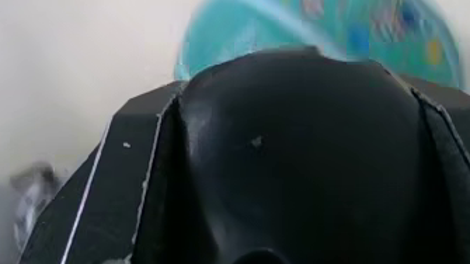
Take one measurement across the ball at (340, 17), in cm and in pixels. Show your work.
Real size ≈ 15.1 cm
Edges: (196, 13), (445, 21)
Size in pixels = sqrt((445 - 196)^2 + (21 - 13)^2) = 249 px
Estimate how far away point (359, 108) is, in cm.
7.2
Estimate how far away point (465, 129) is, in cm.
7.0
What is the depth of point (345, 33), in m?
0.29
